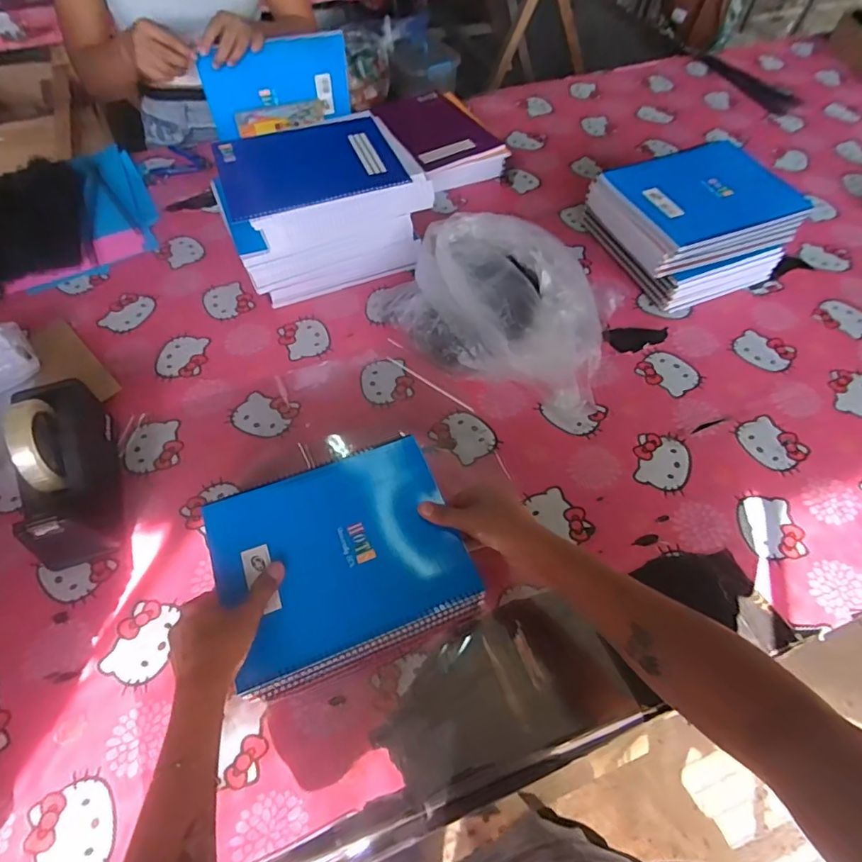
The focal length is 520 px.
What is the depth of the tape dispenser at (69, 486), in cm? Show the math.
Edge pixels: (55, 382), (74, 565)
Physical size ≈ 21.0 cm
Apparent size = √((74 - 55)² + (565 - 382)²) = 184 px
Depth = focal length × physical size / apparent size = 520 × 21.0 / 184 = 59.3 cm
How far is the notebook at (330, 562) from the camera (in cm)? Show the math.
Edge pixels: (235, 681), (484, 586)
Physical size ≈ 28.0 cm
Apparent size = √((484 - 235)² + (681 - 586)²) = 267 px
Depth = focal length × physical size / apparent size = 520 × 28.0 / 267 = 54.5 cm
